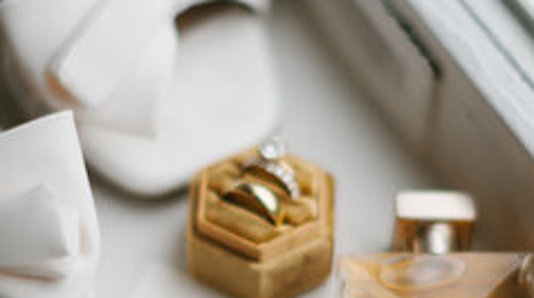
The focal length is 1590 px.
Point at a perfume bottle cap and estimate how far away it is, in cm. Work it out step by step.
Position in the image: (434, 220)
Endpoints: (396, 225), (476, 216)
Size in the image = √((476 − 396)² + (225 − 216)²) = 81 px
True size ≈ 2.7 cm
Distance from the camera = focal length × true size ÷ size in the image = 1590 × 2.7 ÷ 81 = 53.0 cm
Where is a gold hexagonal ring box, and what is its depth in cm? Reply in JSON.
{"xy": [261, 225], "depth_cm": 51.7}
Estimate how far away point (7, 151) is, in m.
0.509
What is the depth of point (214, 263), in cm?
53.4
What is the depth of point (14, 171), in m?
0.508
